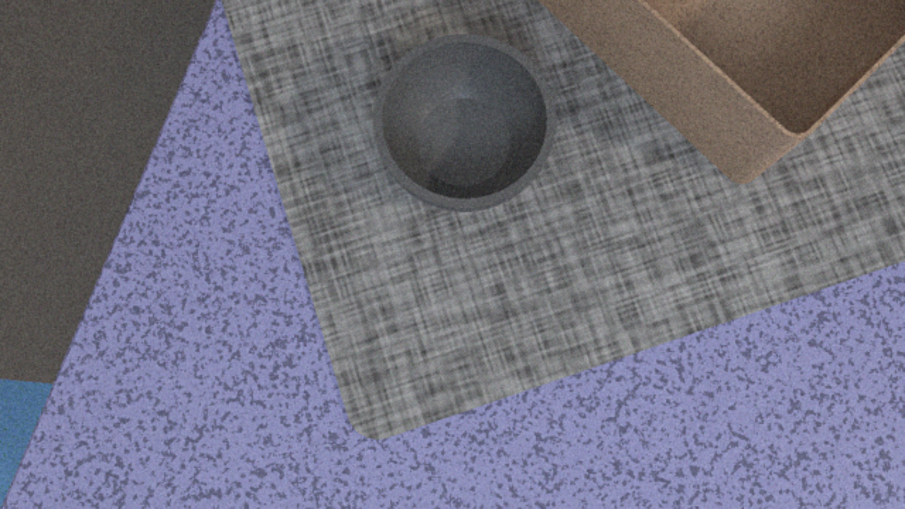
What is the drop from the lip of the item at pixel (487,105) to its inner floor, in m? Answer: 0.03 m
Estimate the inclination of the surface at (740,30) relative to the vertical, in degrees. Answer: 90 degrees
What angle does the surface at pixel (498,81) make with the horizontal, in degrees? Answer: 56 degrees
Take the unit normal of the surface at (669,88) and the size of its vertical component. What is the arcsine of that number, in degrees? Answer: 0 degrees
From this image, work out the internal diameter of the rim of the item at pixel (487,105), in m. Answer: 0.07 m
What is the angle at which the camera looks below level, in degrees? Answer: 79 degrees
